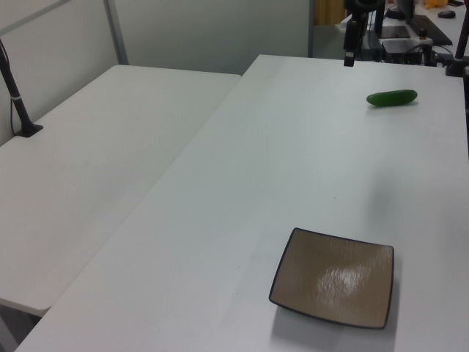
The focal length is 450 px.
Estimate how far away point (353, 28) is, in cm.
94.5
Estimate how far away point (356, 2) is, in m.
0.94
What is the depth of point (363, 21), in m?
0.98
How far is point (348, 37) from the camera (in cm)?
95.7
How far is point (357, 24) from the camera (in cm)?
93.9
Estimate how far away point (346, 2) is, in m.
0.96
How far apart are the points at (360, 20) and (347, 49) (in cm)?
6.6
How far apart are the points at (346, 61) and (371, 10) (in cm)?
11.7
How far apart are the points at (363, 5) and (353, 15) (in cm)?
2.7
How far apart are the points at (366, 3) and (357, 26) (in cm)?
5.1
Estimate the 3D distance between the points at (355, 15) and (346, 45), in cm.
6.6
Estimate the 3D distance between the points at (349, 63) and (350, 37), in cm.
6.5
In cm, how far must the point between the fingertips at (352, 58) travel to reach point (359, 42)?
4.9
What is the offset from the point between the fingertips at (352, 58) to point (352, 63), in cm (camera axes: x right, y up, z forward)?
-1.2, -2.3, -4.3
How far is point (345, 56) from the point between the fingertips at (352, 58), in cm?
5.4
